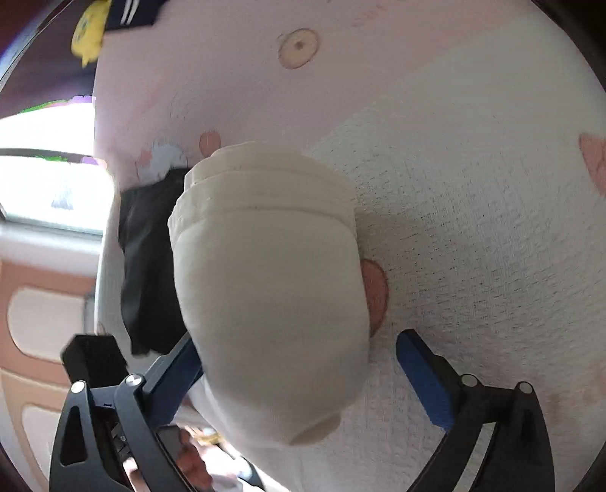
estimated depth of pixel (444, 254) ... 5.1 in
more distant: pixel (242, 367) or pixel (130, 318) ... pixel (130, 318)
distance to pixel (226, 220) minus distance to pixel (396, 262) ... -2.4 in
